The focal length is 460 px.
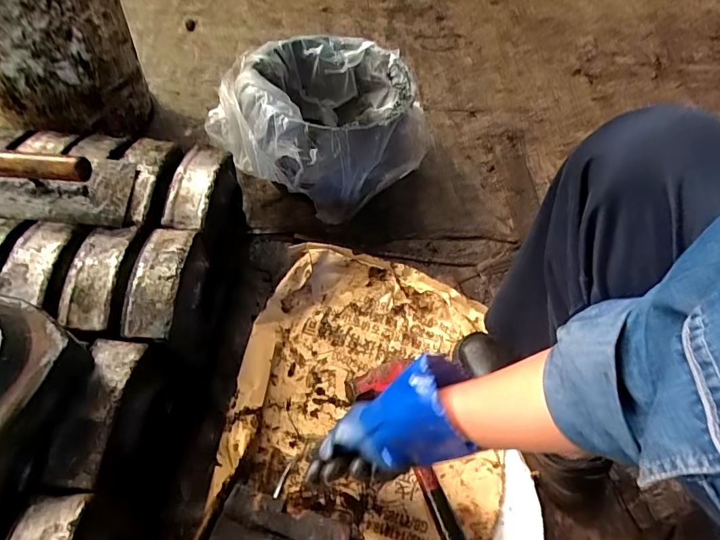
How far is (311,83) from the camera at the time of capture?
2.983ft

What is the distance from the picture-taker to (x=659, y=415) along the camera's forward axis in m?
0.228

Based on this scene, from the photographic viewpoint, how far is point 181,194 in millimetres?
660

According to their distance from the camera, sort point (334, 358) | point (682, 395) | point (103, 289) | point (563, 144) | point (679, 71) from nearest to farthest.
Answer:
point (682, 395), point (103, 289), point (334, 358), point (563, 144), point (679, 71)

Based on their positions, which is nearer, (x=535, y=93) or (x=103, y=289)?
(x=103, y=289)

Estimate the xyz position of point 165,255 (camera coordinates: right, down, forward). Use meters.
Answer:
(-0.251, -0.019, 0.597)

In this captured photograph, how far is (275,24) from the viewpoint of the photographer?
1262 millimetres

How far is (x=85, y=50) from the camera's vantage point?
790mm

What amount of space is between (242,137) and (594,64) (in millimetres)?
827

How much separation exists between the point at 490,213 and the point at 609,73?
499 mm

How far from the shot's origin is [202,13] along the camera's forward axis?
1287mm

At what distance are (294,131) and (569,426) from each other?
1.886 feet

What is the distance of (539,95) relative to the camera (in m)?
1.024

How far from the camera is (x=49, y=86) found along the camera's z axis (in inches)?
30.75

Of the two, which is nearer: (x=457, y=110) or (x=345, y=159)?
(x=345, y=159)

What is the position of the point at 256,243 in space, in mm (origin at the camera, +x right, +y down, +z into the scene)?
(-188, -49, 844)

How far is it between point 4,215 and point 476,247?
73.1 centimetres

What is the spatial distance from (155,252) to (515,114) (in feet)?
2.582

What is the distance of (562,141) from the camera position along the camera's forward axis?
3.169 feet

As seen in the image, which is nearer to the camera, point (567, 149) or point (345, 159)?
point (345, 159)

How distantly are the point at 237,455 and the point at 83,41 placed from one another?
71.8cm

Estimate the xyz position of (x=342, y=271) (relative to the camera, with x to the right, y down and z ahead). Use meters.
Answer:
(-0.029, 0.002, 0.770)

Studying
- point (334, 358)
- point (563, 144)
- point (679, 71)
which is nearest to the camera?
point (334, 358)
